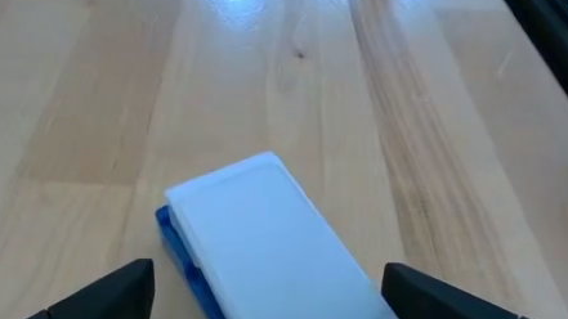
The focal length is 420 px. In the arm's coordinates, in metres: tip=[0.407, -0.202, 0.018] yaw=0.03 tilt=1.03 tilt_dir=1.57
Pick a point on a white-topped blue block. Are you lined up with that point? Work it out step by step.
White-topped blue block: pixel (276, 273)
Where the gripper would land if lowered straight down: (266, 278)
Gap right in the image ~ 0.001 m
Gap up in the image ~ -0.004 m
Image right, in the arm's axes = (cos(yaw), sin(yaw)) = (cos(0.03), sin(0.03)) = (1.000, 0.030)
Image up, in the arm's axes = (-sin(yaw), cos(yaw)) = (-0.030, 1.000)
Move = gap right * image right + gap up * image up = 0.001 * (1.000, 0.030) + (-0.004) * (-0.030, 1.000) = (0.001, -0.004) m
Goal = tip + move = (0.407, -0.202) + (0.001, -0.004) = (0.408, -0.206) m
Distance to move = sqrt(0.001**2 + (-0.004)**2) = 0.004 m
Lined up (within 0.02 m)? 0.004 < 0.02, so yes
